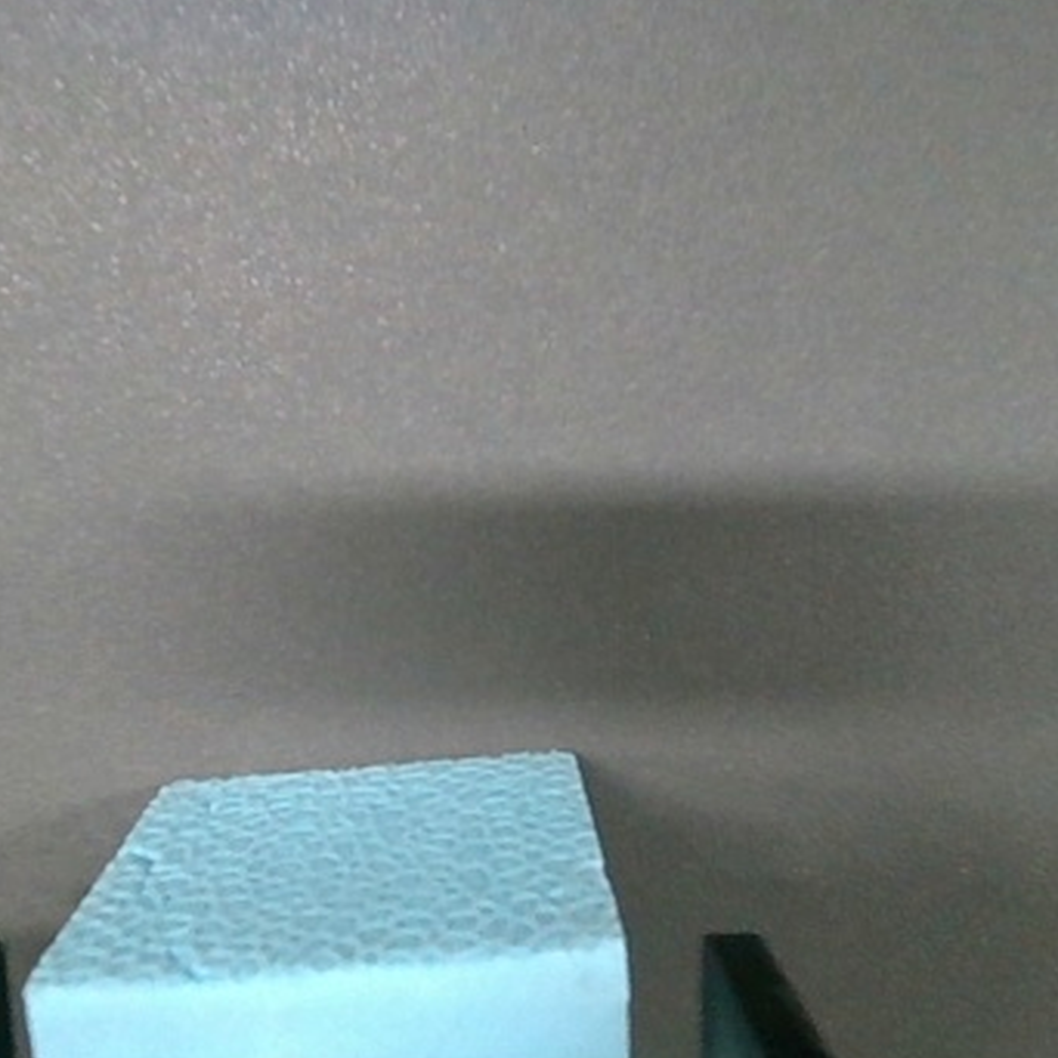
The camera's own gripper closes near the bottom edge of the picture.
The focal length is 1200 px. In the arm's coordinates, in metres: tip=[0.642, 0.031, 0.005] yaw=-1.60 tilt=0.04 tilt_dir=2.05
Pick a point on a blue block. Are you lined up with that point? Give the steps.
Blue block: at (326, 1013)
Going straight down, the gripper lands at: (361, 1017)
Offset right in the image ≈ 0.003 m
Offset up in the image ≈ 0.027 m
Image right, in the arm's axes = (cos(yaw), sin(yaw)) = (cos(-1.60), sin(-1.60)) = (-0.029, -1.000)
Image up, in the arm's axes = (-sin(yaw), cos(yaw)) = (1.000, -0.029)
Move = offset right × image right + offset up × image up = 0.003 × (-0.029, -1.000) + 0.027 × (1.000, -0.029) = (0.027, -0.004) m
Goal = tip + move = (0.642, 0.031) + (0.027, -0.004) = (0.669, 0.027) m
Length of the move = √(0.027² + (-0.004)²) = 0.027 m
Lined up (within 0.02 m)? 0.027 ≥ 0.02, so no
